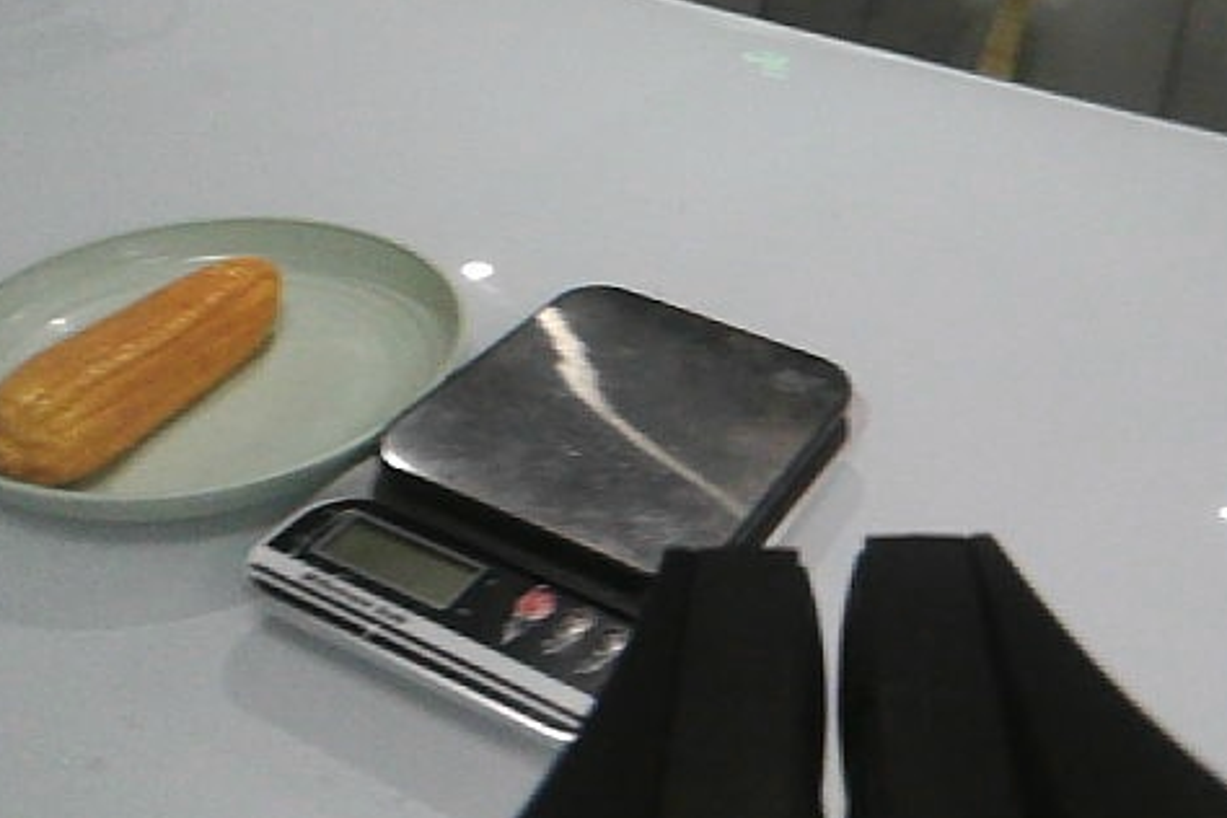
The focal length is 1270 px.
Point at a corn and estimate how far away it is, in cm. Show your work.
Pixel: (89, 397)
Edge pixels: (107, 319), (164, 424)
Size in the image = √((164 - 107)² + (424 - 319)²) = 119 px
True size ≈ 4.4 cm
Distance from the camera = focal length · true size / size in the image = 1270 · 4.4 / 119 = 47.0 cm
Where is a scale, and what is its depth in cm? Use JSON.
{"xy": [485, 552], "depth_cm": 42.4}
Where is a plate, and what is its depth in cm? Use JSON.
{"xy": [363, 337], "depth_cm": 55.2}
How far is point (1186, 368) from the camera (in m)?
0.607
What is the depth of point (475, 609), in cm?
40.3
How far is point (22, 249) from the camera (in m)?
0.599
